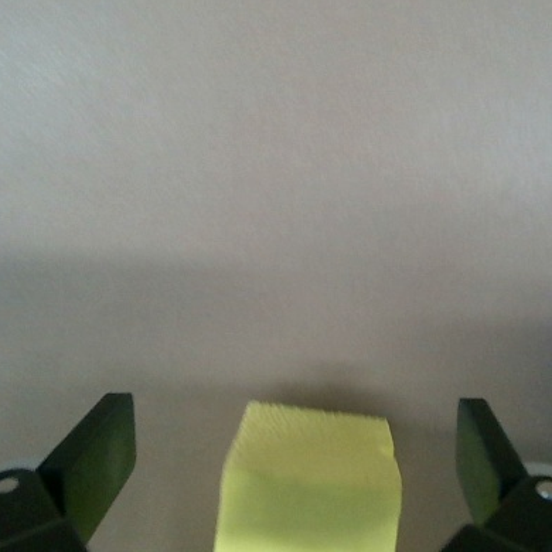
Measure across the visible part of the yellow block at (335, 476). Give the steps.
Real span ≈ 5.8 cm
Endpoints: (222, 476), (401, 476)
Span in pixels = 401 − 222 = 179 px
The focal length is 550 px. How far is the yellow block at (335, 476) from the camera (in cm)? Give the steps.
Depth = focal length × real span ÷ span in pixels = 550 × 5.8 ÷ 179 = 17.8 cm
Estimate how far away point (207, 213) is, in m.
0.23
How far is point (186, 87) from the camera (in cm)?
22.8
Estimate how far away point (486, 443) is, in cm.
12.5
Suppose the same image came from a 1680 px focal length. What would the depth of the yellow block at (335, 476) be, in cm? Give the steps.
Depth = focal length × real span ÷ span in pixels = 1680 × 5.8 ÷ 179 = 54.4 cm
